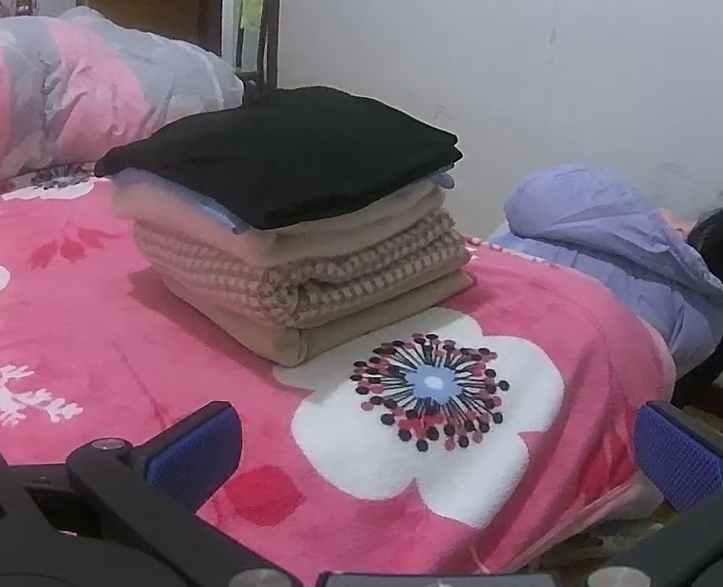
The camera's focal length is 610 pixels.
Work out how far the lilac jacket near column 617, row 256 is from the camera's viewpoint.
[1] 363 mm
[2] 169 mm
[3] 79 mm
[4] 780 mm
4
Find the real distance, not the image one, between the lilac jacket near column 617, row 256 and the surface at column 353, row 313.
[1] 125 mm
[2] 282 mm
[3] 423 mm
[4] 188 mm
3
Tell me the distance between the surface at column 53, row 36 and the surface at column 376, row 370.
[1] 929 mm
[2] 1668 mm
1
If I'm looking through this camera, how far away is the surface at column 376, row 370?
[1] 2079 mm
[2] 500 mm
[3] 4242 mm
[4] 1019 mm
2
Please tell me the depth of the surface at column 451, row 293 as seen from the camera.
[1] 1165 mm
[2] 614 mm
2
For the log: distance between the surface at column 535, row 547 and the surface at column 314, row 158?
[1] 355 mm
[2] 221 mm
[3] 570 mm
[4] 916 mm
1
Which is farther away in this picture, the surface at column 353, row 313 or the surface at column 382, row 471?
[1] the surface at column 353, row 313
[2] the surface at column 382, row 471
1
